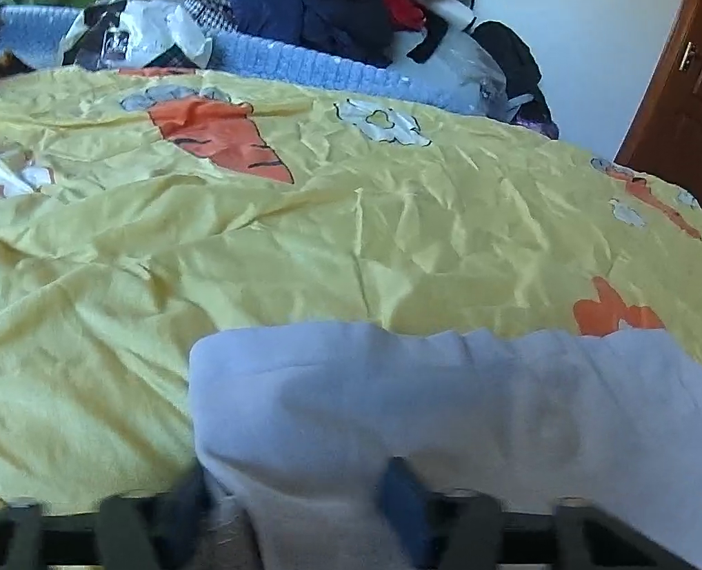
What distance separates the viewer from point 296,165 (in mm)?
344

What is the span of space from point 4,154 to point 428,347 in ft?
0.89

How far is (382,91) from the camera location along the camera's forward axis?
0.60 metres

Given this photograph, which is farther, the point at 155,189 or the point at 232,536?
the point at 155,189

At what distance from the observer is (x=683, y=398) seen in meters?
0.26

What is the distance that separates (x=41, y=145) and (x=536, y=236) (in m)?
0.35

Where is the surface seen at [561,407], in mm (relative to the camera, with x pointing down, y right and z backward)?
(53, 97, -218)

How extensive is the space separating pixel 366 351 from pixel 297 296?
5.5cm

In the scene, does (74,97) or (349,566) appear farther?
(74,97)

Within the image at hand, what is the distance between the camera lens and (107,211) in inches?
9.00

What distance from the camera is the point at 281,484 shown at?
137mm

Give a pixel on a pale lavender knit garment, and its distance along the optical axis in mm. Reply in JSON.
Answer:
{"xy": [478, 411], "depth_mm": 198}

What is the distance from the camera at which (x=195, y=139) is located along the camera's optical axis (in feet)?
1.10

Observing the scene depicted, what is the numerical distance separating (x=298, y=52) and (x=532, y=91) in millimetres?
1352

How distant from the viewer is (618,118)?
185.1 centimetres

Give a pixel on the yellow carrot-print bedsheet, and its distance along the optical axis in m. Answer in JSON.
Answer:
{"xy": [44, 274], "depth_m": 0.185}

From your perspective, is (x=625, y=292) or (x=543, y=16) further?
(x=543, y=16)

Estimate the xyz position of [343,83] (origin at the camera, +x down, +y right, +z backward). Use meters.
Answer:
(-0.249, -0.005, -0.603)

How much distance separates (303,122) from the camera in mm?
418
